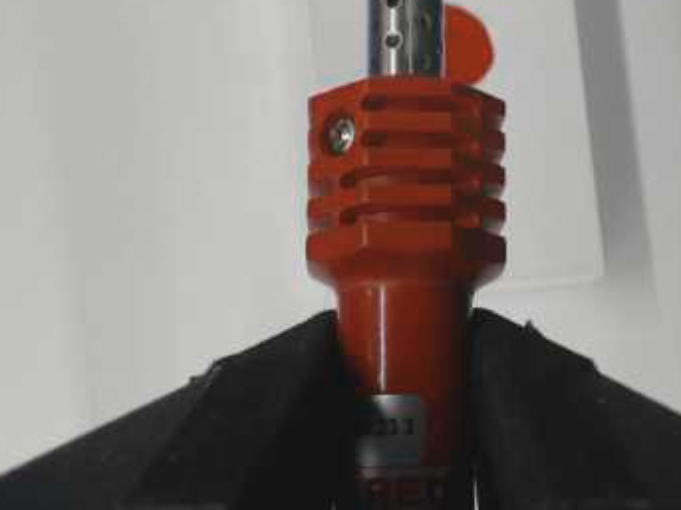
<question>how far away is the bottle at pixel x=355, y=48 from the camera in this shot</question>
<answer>No bottle in view, so I can't say.</answer>
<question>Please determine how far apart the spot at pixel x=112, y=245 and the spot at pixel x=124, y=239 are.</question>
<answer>0.3 cm.</answer>
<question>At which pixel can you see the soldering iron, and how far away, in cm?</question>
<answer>x=406, y=203, 14.7 cm</answer>
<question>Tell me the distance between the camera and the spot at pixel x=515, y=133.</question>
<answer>26.6 cm.</answer>
